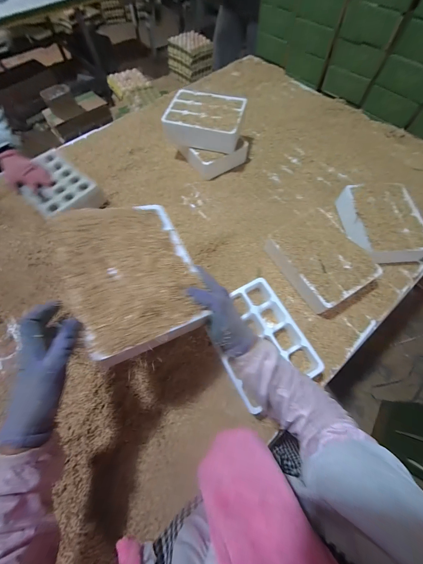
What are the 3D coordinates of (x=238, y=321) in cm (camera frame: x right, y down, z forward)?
(4.2, 6.2, 34.4)

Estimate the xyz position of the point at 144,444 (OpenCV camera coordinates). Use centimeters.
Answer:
(-13.4, 32.3, 44.4)

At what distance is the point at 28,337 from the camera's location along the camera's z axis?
0.270m

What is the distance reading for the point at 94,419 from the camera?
0.438 metres

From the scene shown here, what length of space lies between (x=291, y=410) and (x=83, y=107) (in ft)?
7.536

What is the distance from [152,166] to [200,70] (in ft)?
5.976

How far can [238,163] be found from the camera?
0.769 m

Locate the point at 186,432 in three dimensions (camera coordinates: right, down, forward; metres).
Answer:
(-0.053, 0.325, 0.481)

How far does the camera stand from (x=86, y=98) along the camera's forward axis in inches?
65.90

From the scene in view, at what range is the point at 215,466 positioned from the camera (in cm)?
25.1

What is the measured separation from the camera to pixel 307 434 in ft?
1.055

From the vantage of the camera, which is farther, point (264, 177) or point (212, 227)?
point (264, 177)

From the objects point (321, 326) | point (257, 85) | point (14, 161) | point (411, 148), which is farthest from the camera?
point (257, 85)

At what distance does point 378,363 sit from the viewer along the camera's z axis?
4.370 ft

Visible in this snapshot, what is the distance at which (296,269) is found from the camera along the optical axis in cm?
55.4

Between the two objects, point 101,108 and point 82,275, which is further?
point 101,108

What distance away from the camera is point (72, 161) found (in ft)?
2.629

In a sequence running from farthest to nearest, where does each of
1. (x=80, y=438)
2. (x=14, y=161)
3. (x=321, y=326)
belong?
(x=14, y=161)
(x=321, y=326)
(x=80, y=438)

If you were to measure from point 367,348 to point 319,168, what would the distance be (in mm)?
1134

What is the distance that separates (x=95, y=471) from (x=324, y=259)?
67.2cm

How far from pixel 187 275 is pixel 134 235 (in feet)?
0.370

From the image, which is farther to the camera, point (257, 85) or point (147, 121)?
point (257, 85)

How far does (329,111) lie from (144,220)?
3.305 feet
